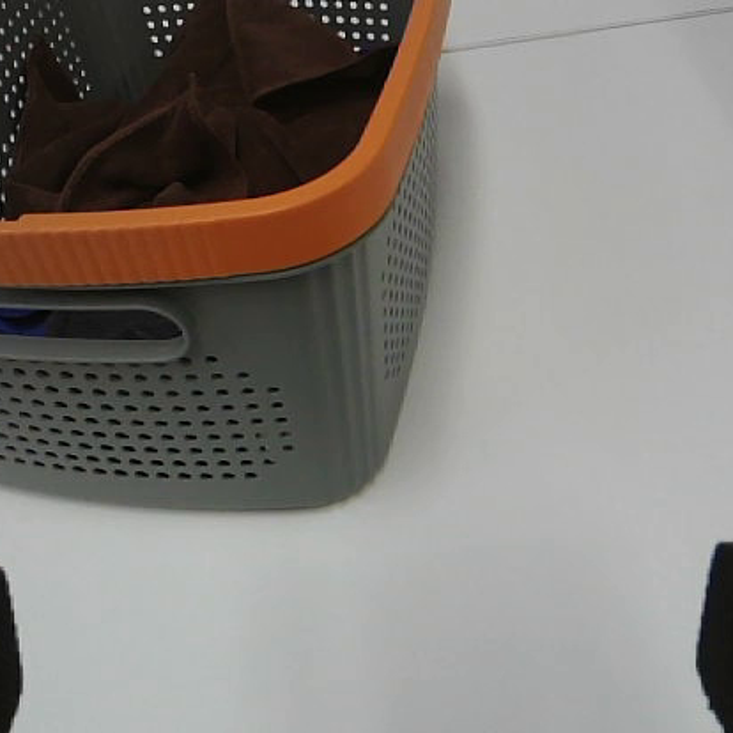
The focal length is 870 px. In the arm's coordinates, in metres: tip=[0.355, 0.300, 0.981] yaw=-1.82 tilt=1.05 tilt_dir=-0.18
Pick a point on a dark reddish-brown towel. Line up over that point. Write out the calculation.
Dark reddish-brown towel: at (188, 105)
Where the gripper would land: below the picture
Offset right in the picture ~ -0.094 m
Offset up in the picture ~ 0.330 m
Picture right, in the arm's axes = (cos(yaw), sin(yaw)) = (cos(-1.82), sin(-1.82)) = (-0.247, -0.969)
Picture up, in the arm's axes = (-sin(yaw), cos(yaw)) = (0.969, -0.247)
Move = offset right * picture right + offset up * picture up = -0.094 * (-0.247, -0.969) + 0.330 * (0.969, -0.247) = (0.343, 0.010) m
New position = tip + move = (0.355, 0.300) + (0.343, 0.010) = (0.698, 0.310) m
Length of the move = sqrt(0.343**2 + 0.010**2) = 0.343 m
Lined up already (within 0.02 m)? 0.343 >= 0.02, so no
